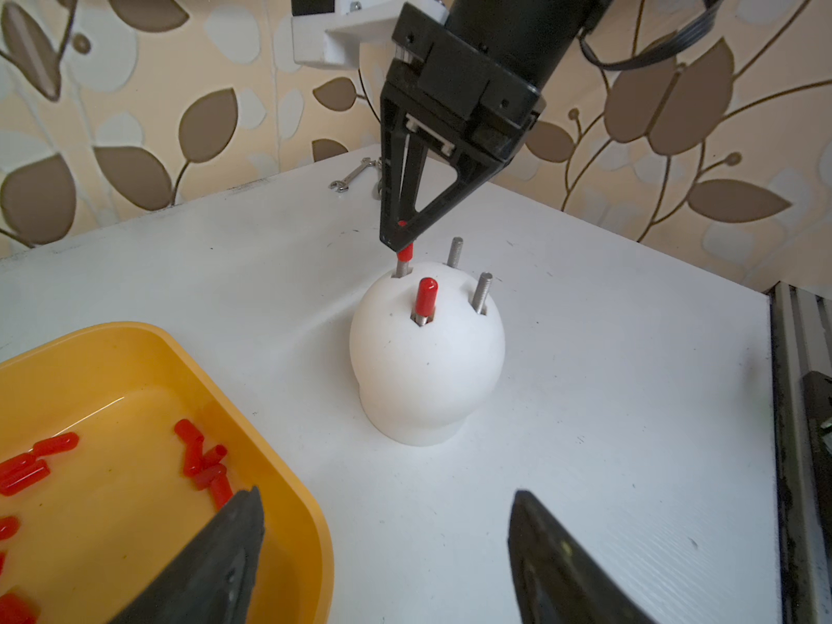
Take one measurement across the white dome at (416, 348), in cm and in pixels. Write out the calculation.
True size ≈ 11.1 cm
Endpoints: (352, 365), (502, 326)
Size in the image = sqrt((502 - 352)^2 + (365 - 326)^2) = 155 px
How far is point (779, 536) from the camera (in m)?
0.255
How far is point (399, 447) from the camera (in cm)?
27.5
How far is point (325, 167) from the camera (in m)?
0.645
